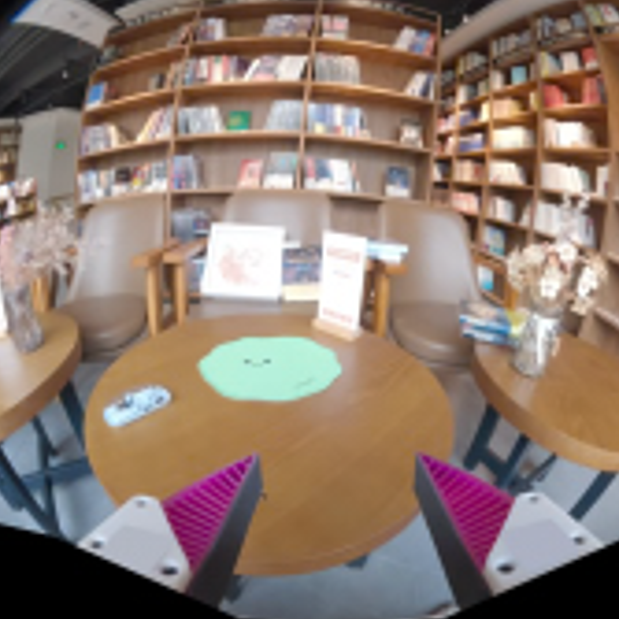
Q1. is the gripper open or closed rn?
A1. Open

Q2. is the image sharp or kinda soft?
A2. Soft and low-res

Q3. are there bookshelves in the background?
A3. Yes, along the walls

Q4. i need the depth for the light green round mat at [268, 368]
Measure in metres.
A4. approximately 0.558 m

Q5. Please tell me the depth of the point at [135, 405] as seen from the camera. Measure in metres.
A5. approximately 0.408 m

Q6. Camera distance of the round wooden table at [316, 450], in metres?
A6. approximately 0.384 m

